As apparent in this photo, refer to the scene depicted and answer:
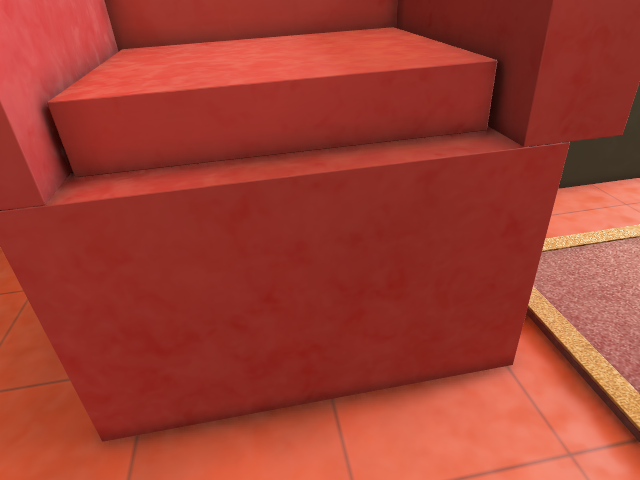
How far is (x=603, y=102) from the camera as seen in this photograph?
577 mm

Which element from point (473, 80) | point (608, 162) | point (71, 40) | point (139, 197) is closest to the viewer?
point (139, 197)

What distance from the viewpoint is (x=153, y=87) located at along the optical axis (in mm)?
571

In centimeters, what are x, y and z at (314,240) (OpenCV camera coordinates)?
(-0.8, 0.1, 60.7)

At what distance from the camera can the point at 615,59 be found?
549 millimetres

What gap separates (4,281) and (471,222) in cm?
118.9

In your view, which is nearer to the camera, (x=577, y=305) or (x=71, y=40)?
(x=71, y=40)

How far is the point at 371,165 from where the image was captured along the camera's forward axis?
1.859 feet

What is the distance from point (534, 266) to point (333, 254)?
34.0 cm

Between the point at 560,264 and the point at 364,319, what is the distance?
2.054 ft

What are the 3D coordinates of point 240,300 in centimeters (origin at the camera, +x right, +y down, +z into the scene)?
(-11.6, 8.8, 63.8)

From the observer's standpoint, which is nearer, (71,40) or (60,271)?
(60,271)

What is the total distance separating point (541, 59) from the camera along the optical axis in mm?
533

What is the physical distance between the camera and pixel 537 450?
0.686 m

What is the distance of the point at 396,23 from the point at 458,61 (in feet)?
1.478

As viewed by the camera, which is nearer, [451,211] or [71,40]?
[451,211]

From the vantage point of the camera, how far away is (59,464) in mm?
709

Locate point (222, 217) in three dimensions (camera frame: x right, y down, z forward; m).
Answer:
(-0.126, -0.029, 0.564)

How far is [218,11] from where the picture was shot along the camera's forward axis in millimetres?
915

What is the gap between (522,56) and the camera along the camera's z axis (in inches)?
22.32

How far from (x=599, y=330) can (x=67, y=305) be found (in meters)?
0.942

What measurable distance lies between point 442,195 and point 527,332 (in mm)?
467

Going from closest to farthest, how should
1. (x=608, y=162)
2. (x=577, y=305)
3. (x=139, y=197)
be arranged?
(x=139, y=197) < (x=577, y=305) < (x=608, y=162)
